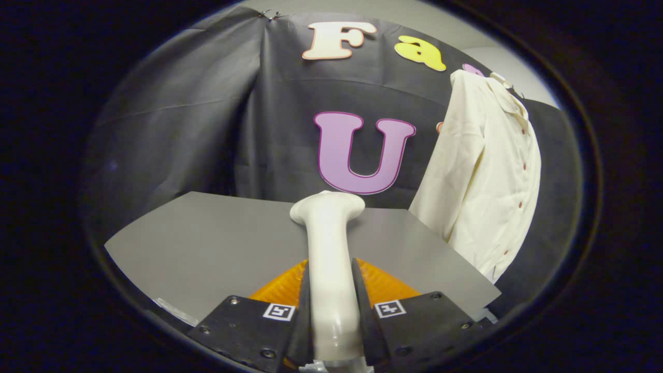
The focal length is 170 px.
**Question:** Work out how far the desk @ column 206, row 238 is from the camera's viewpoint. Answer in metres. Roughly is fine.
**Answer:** 0.17 metres.

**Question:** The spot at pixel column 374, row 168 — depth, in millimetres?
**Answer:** 565 millimetres.

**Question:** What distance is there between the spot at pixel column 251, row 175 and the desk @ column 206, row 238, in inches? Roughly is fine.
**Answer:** 14 inches.

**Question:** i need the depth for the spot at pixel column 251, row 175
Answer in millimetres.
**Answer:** 488 millimetres.

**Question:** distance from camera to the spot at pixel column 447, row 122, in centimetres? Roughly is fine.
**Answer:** 23 centimetres.

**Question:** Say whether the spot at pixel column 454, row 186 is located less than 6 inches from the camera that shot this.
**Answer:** No.

